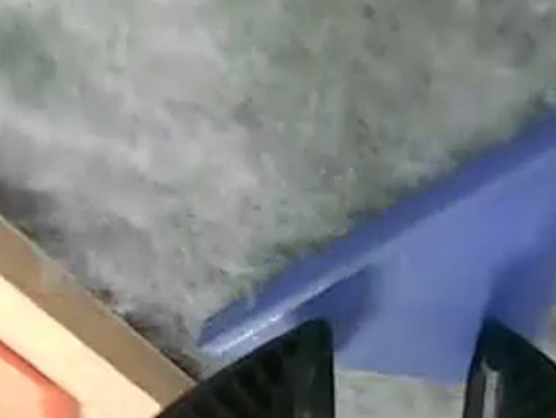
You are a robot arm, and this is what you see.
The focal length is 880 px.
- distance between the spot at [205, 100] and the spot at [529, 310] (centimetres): 5.5
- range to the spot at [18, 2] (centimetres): 10.9
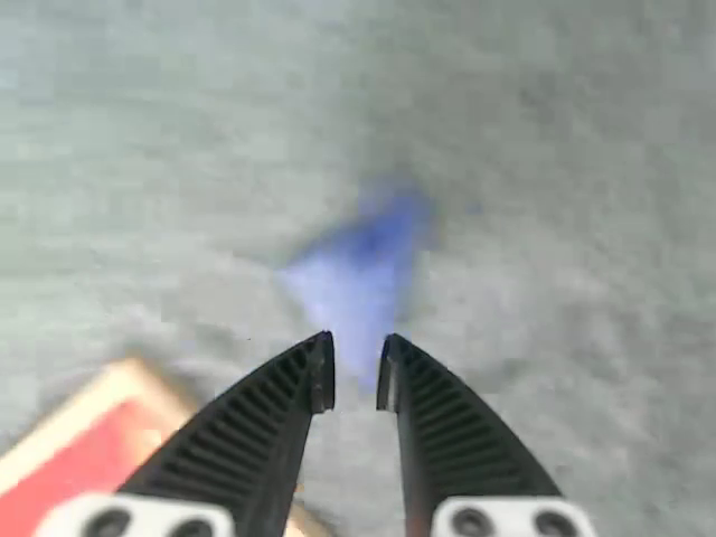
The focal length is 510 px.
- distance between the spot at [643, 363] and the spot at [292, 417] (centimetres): 12.0
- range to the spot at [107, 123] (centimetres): 15.2
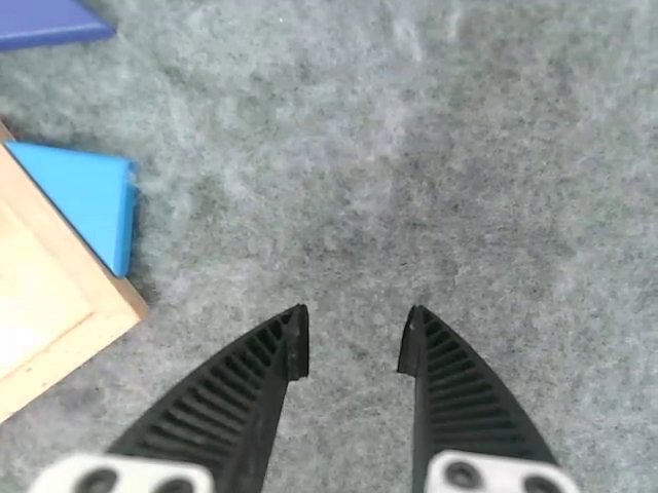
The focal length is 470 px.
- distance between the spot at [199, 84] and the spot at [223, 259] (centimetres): 5.2
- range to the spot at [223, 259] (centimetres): 14.4
